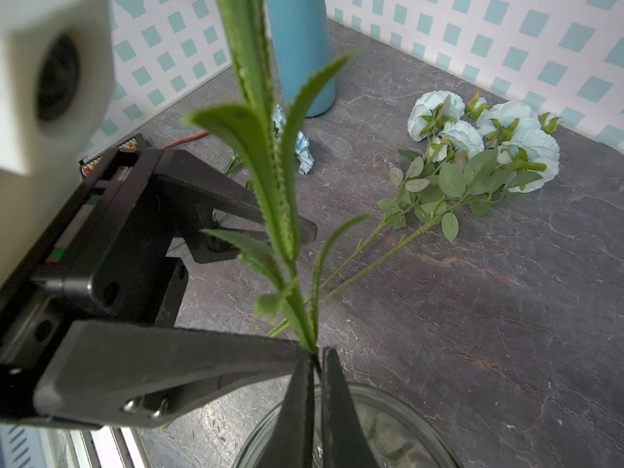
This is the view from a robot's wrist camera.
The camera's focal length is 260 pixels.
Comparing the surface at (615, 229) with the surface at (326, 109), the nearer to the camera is the surface at (615, 229).
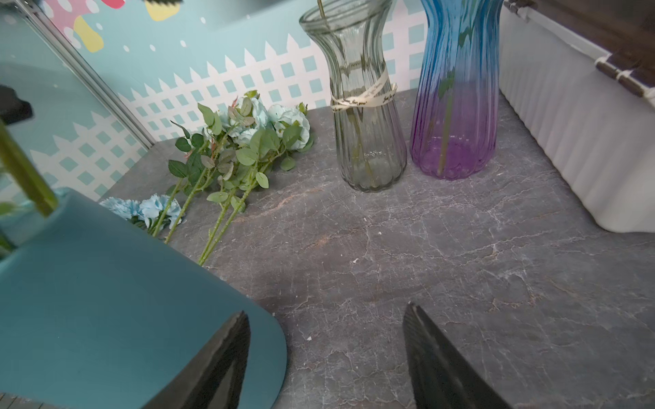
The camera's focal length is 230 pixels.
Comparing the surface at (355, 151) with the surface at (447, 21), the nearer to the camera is the surface at (447, 21).
